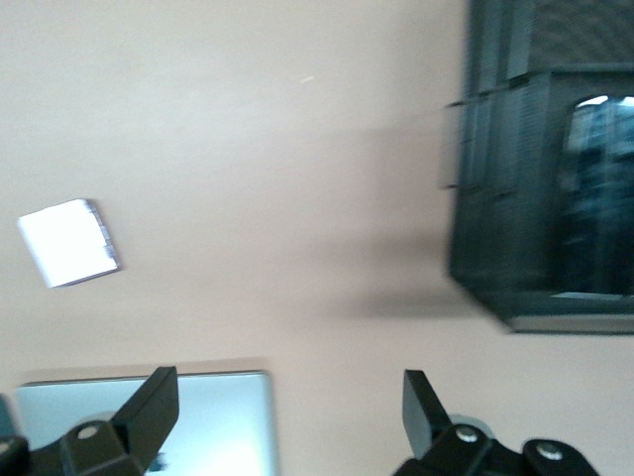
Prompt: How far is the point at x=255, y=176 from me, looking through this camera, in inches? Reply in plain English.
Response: Along the camera's viewing axis, the point at x=255, y=176 is 16.8 inches out.

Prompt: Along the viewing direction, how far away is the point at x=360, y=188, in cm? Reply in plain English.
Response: From the viewpoint of this photo, the point at x=360, y=188 is 43.2 centimeters away.

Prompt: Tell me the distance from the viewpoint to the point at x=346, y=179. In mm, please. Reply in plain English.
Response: Relative to the camera, the point at x=346, y=179 sits at a depth of 430 millimeters.

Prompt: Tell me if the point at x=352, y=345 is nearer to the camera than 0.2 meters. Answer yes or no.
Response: no

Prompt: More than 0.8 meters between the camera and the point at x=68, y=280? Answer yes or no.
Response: no

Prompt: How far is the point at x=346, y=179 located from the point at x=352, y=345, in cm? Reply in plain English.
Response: Measured in 3D, the distance from the point at x=346, y=179 to the point at x=352, y=345 is 19.9 centimeters.

